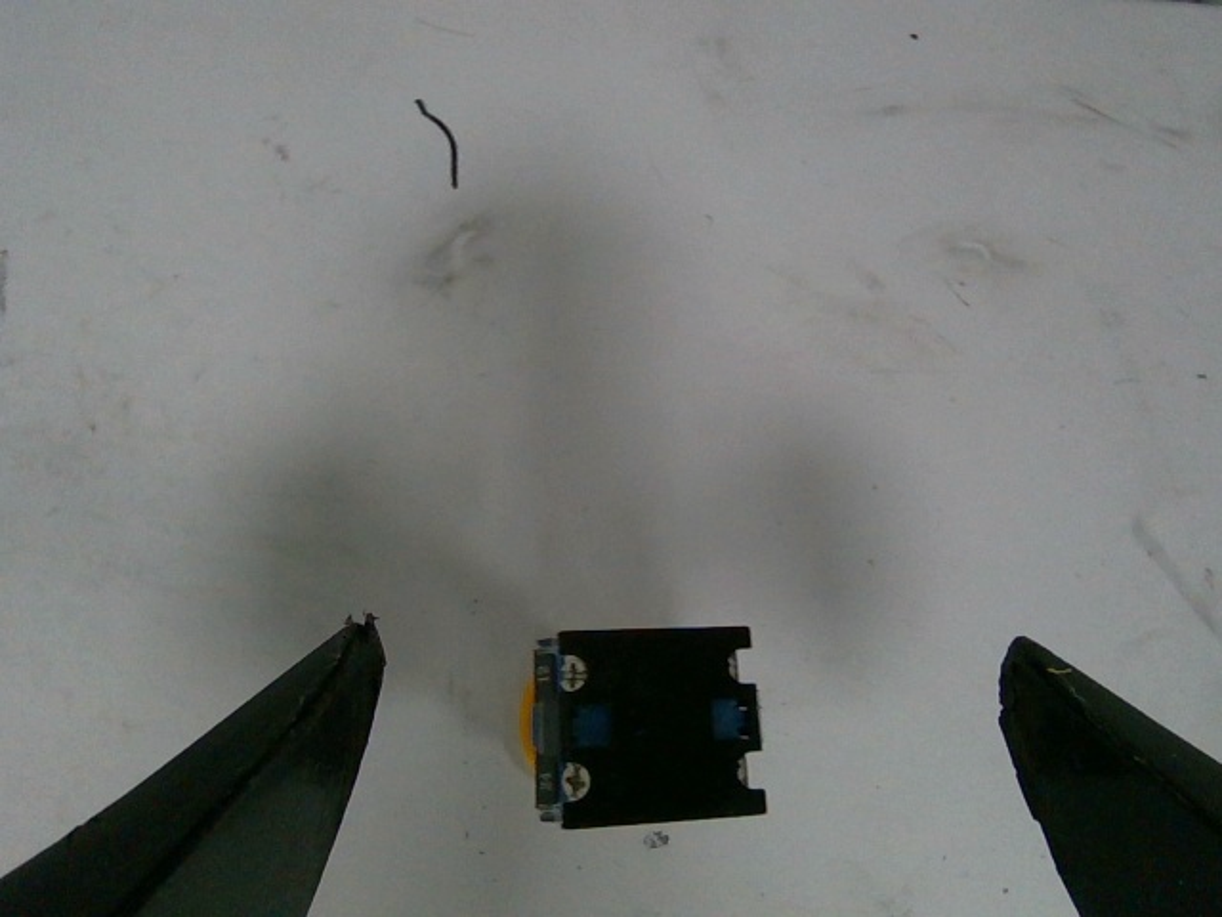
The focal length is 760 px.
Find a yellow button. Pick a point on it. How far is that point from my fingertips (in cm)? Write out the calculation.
Where the fingertips would meet: at (678, 629), depth ≈ 10.2 cm
Yellow button: at (650, 728), depth ≈ 11.6 cm
Forward = object depth - fingertip depth = 11.6 - 10.2 = 1.4 cm
Right of the fingertips ≈ -0.3 cm
Down from the fingertips ≈ 1.8 cm
Straight-line distance = √(forward² + right² + down²) = √(1.4² + (-0.3)² + 1.8²) = 2.3 cm
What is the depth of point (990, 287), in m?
0.250
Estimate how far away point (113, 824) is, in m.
0.065
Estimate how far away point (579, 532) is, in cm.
20.2
